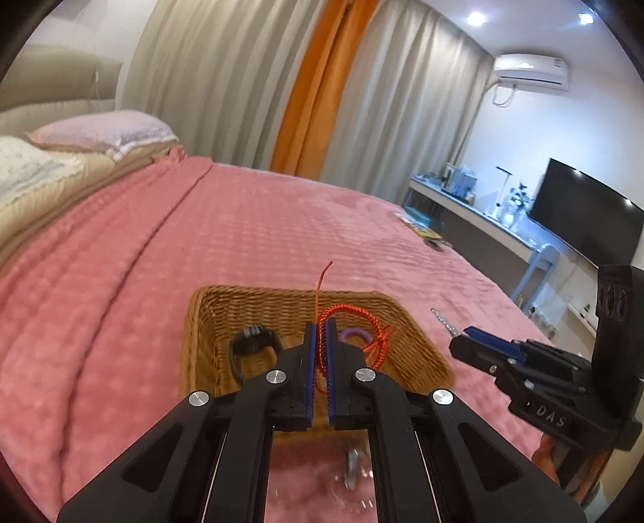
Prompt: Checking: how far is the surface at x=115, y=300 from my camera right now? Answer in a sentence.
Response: Along the camera's viewing axis, the surface at x=115, y=300 is 0.25 meters out.

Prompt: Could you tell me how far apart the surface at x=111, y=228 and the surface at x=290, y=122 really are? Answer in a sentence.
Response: In the real scene, the surface at x=111, y=228 and the surface at x=290, y=122 are separated by 1.65 meters, point to point.

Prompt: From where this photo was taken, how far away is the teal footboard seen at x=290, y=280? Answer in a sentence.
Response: This image doesn't seem to have a teal footboard in it.

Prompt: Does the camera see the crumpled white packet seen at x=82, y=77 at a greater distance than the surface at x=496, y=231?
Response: There isn't a crumpled white packet in this view.

